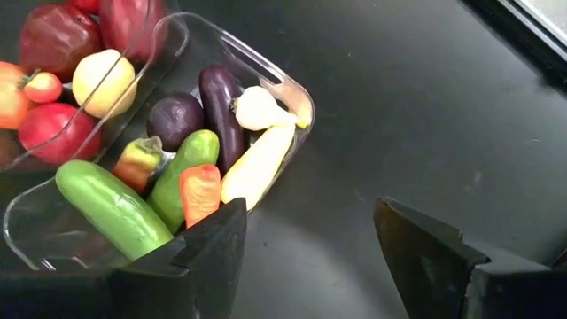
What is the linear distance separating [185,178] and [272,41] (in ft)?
0.696

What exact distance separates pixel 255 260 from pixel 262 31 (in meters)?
0.285

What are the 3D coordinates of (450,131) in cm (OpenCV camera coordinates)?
(19.4, -3.6, 34.8)

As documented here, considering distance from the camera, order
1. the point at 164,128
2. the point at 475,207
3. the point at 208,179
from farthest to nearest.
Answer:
1. the point at 475,207
2. the point at 164,128
3. the point at 208,179

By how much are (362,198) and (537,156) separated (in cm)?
21.6

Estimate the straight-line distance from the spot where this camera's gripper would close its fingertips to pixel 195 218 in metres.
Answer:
0.196

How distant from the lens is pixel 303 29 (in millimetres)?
367

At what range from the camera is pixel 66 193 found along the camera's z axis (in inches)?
9.91

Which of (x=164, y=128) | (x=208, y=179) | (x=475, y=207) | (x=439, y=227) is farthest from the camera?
(x=475, y=207)

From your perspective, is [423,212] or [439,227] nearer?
[439,227]

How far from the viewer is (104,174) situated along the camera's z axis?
0.262 meters

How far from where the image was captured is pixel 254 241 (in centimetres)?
34.0

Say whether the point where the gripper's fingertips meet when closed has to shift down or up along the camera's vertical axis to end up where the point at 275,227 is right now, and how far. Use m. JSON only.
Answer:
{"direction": "down", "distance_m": 0.060}

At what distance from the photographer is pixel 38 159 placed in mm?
349

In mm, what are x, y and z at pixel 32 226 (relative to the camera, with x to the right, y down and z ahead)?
(-234, 59, 259)

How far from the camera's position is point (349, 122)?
35.2 cm

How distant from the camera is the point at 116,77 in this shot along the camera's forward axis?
0.997ft

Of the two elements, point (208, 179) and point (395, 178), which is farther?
point (395, 178)

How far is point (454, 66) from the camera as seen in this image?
35.6cm

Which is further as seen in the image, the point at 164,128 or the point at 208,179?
the point at 164,128

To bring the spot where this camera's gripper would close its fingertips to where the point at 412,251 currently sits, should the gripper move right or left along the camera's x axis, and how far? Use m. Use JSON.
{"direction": "right", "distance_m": 0.024}

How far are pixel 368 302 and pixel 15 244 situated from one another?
0.348 m

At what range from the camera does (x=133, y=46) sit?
31.3 cm

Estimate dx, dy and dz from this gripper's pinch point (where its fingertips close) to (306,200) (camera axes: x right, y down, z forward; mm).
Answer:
(9, 29, 235)

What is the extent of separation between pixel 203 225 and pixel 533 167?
0.409 m

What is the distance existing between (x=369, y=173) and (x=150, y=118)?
0.251m

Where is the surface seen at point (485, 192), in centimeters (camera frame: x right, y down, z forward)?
(23.1, 3.7, 34.0)
